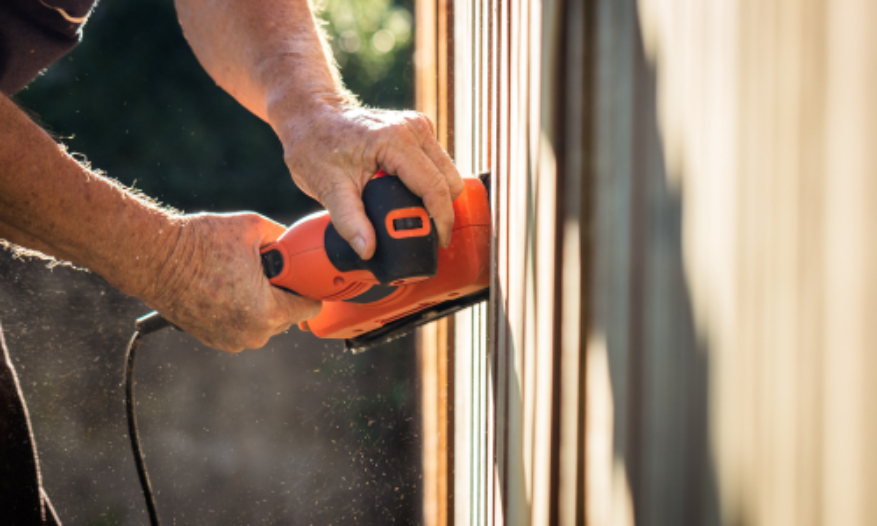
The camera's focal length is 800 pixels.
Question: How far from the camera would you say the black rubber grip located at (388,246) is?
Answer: 59.8 cm.

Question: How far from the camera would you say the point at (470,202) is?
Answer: 64.5 cm.

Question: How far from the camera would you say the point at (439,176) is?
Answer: 60.6 cm.

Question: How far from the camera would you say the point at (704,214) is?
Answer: 34.4 cm.

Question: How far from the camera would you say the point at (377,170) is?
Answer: 62.5 cm.

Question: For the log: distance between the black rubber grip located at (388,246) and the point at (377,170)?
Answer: 6.6 cm.

